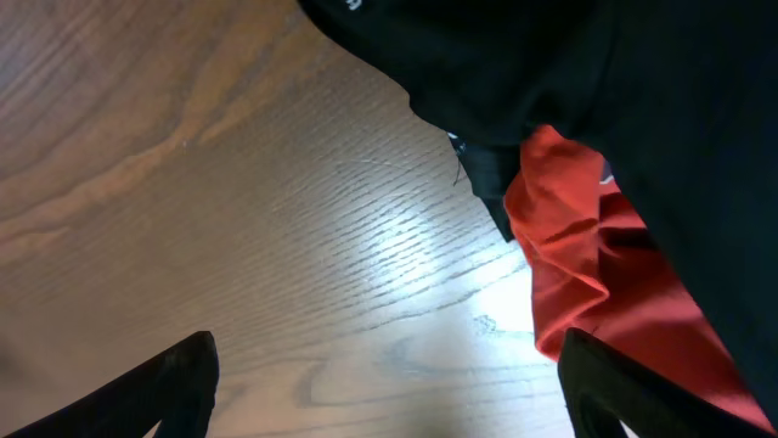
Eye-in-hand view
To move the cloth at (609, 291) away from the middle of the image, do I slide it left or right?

right

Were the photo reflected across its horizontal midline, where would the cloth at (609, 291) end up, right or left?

right

